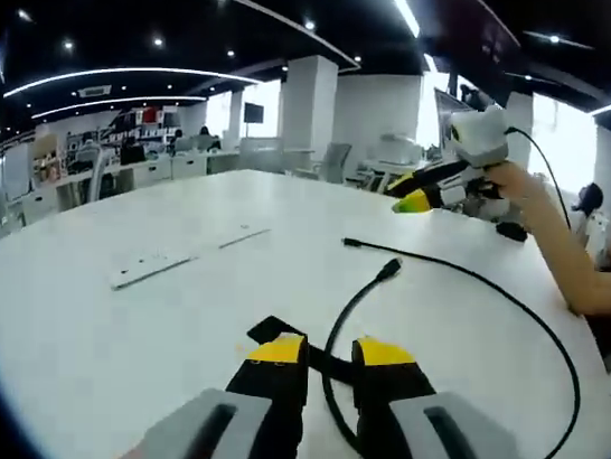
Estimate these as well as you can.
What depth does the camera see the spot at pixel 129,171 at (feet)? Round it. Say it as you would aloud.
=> six feet
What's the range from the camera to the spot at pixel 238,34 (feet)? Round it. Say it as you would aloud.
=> nine feet
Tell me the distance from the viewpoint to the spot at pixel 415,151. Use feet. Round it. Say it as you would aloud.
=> seven feet
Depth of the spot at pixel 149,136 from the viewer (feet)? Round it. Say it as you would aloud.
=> seventeen feet
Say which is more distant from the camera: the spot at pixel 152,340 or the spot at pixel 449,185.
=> the spot at pixel 449,185
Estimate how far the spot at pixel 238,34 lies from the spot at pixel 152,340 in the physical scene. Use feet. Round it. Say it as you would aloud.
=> fourteen feet
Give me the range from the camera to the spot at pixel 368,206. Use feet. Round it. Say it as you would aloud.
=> two feet
